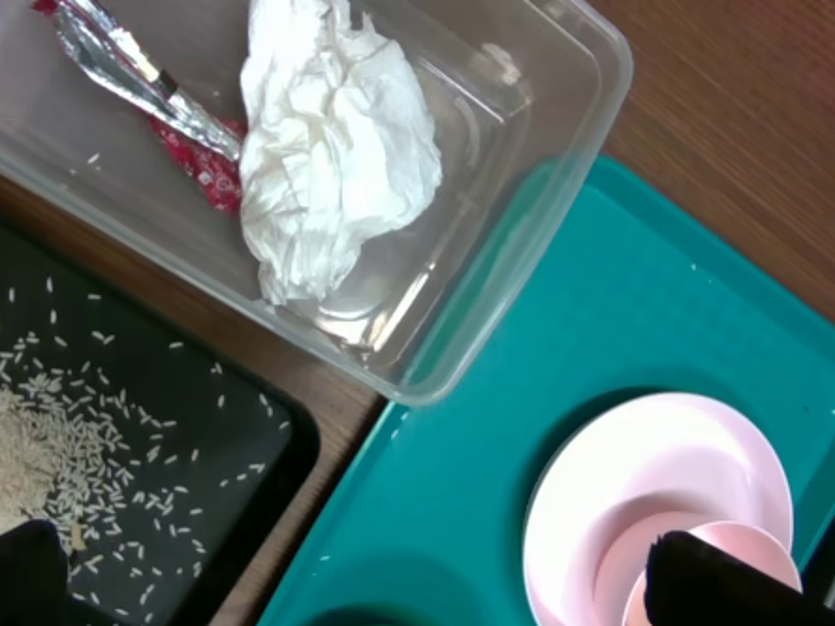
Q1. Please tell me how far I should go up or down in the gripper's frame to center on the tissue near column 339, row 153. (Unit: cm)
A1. Up 2.4 centimetres

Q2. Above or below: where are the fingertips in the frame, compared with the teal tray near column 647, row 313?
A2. Below

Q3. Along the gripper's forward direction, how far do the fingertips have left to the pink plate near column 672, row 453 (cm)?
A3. 24.5 centimetres

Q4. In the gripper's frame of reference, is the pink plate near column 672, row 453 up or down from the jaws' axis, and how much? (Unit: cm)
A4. Down 16.2 centimetres

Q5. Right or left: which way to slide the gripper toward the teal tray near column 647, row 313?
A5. Right

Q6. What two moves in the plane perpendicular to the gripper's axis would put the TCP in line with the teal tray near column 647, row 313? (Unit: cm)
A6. Right 18.2 centimetres, then down 8.1 centimetres

